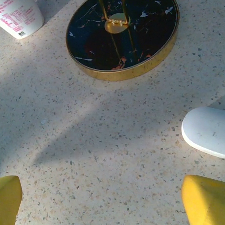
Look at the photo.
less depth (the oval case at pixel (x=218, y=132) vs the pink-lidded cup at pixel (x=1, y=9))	the oval case
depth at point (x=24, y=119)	0.268 m
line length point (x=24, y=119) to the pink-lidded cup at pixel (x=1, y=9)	0.163 m
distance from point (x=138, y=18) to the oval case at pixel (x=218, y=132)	0.171 m
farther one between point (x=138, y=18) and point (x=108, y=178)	point (x=138, y=18)
